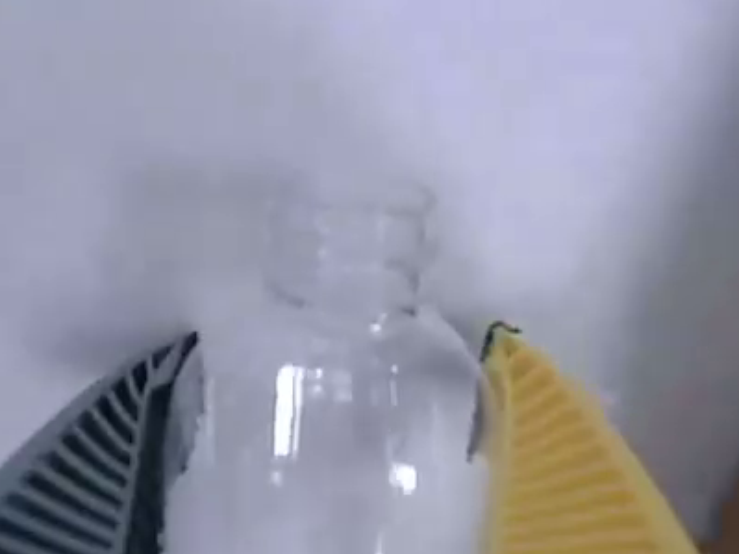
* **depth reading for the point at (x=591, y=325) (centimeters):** 14
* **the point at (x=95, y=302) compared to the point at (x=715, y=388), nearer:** point at (x=95, y=302)
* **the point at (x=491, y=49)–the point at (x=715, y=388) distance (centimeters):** 7
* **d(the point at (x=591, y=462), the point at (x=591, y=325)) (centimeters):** 4
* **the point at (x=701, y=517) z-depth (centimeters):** 16
